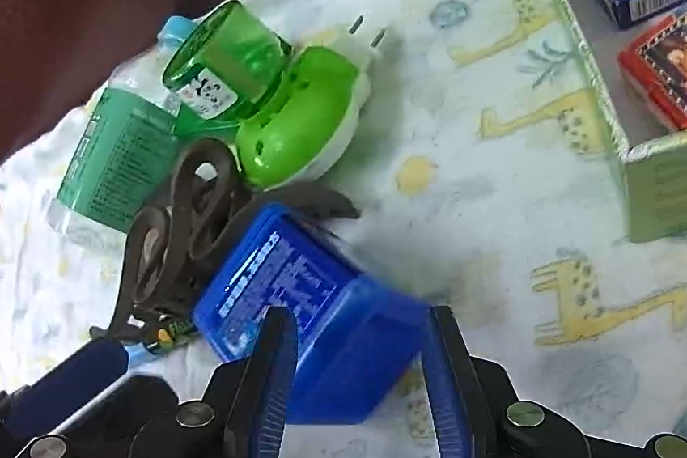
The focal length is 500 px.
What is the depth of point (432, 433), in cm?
15.5
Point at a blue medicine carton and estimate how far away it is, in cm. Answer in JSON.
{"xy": [361, 331], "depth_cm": 13.5}
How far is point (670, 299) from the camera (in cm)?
13.1
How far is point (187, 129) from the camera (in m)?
0.266
